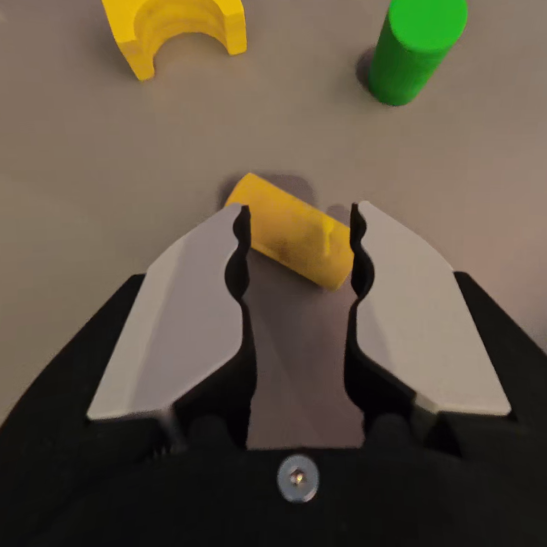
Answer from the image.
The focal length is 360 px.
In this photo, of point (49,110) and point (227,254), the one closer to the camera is point (227,254).
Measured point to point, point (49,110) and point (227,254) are 15 centimeters apart.
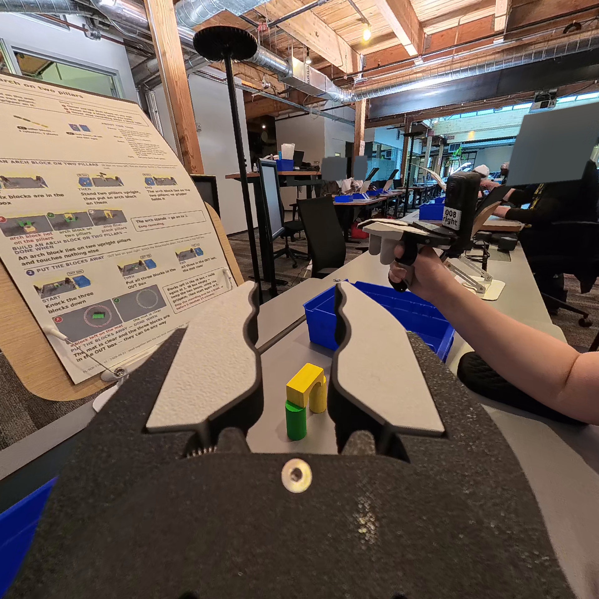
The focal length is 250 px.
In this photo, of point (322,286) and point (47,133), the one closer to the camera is point (47,133).
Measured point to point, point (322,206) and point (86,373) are 156 centimeters apart.
